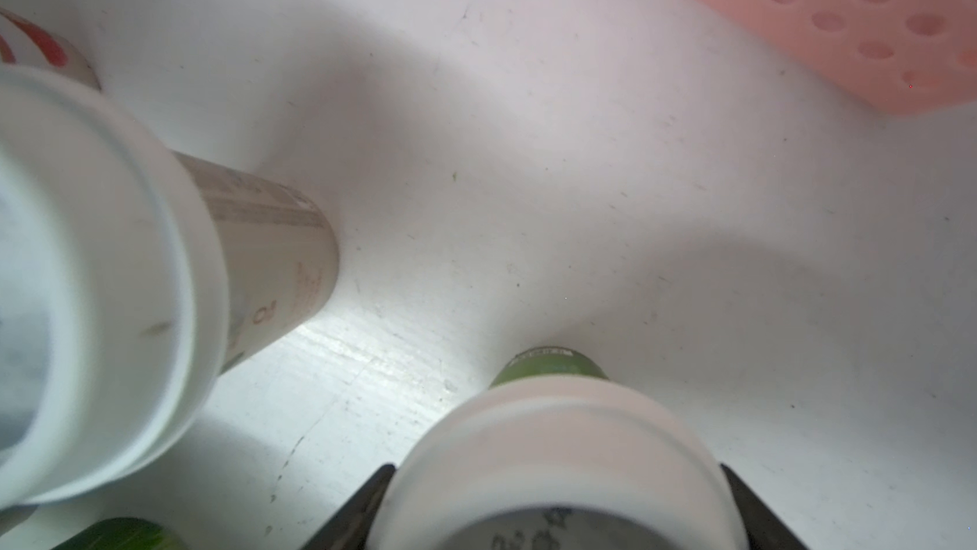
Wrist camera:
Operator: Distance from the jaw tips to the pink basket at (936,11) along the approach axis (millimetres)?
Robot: ~31 mm
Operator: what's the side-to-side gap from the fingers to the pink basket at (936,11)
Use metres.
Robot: right: 0.079 m
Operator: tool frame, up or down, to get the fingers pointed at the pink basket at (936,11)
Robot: up
